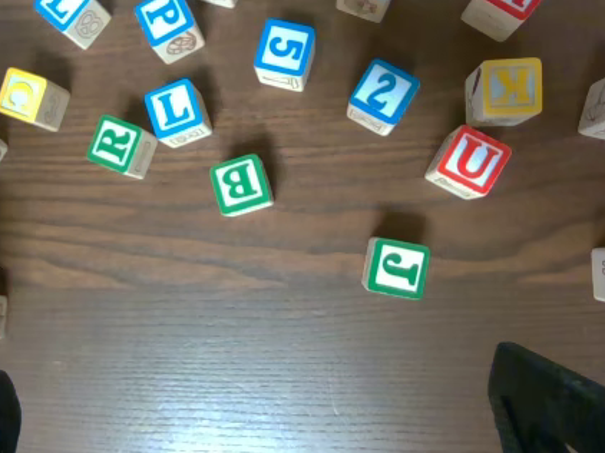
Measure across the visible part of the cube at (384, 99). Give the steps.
Real span ≈ 3.0 cm
Edges: (359, 84), (404, 111)
Span in the image = √((404 - 359)² + (111 - 84)²) = 52 px
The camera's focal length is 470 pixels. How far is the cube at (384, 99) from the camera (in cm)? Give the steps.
Depth = focal length × real span / span in the image = 470 × 3.0 / 52 = 27.1 cm
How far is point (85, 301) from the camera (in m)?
0.320
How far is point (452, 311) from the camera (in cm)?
28.2
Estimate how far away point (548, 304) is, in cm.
27.4
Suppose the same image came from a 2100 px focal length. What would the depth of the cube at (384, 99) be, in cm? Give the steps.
Depth = focal length × real span / span in the image = 2100 × 3.0 / 52 = 121.2 cm
